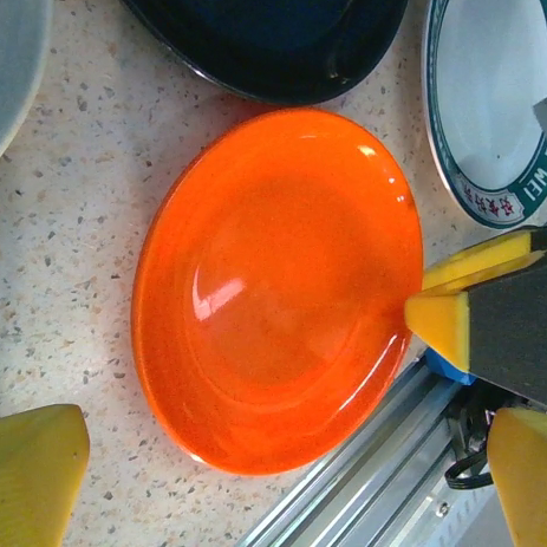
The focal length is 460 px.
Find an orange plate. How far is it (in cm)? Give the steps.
Location: (281, 262)
Endpoints: (238, 473), (314, 110)
Size in the image = sqrt((314 - 238)**2 + (473 - 110)**2) = 371 px
Real size ~ 14.4 cm
Distance from the camera = focal length * real size / size in the image = 460 * 14.4 / 371 = 17.9 cm
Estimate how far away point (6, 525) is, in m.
0.07
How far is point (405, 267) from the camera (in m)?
0.23
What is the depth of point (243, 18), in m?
0.16
